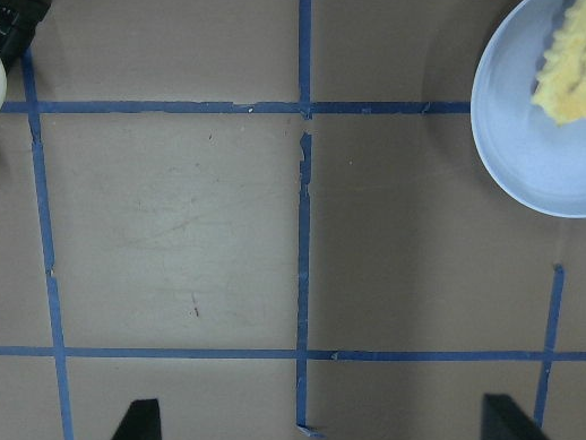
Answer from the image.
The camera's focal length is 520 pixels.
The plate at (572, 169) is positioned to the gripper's right.
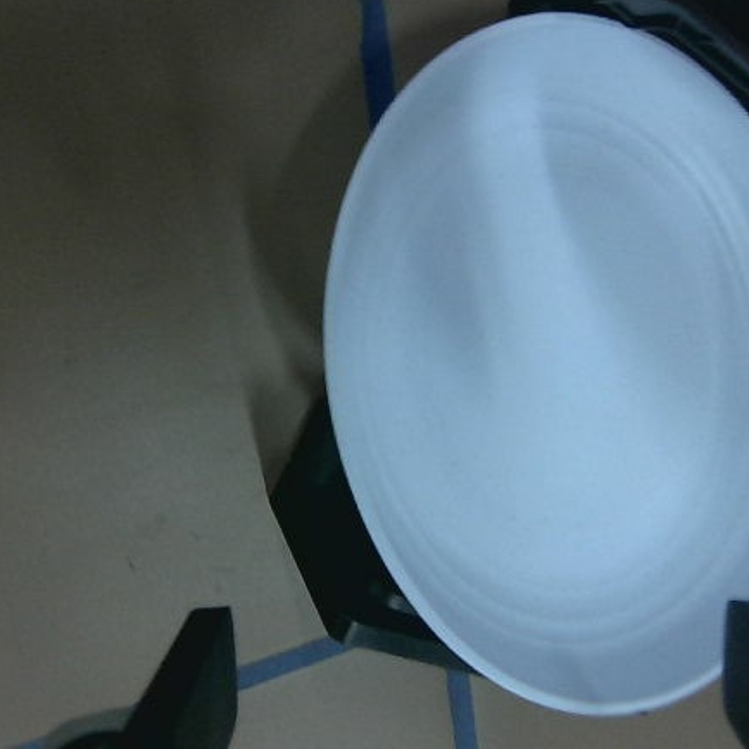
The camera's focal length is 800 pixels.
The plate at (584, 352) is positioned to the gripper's right.
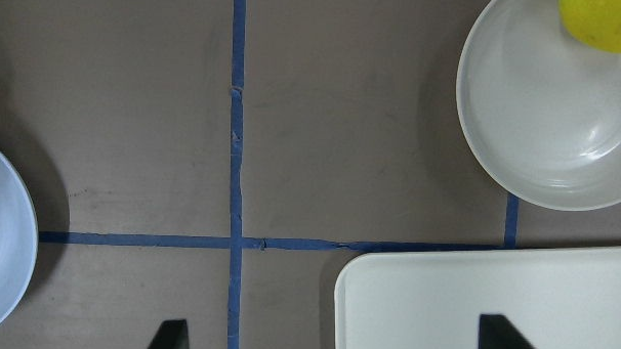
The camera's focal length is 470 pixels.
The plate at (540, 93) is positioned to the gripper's right.
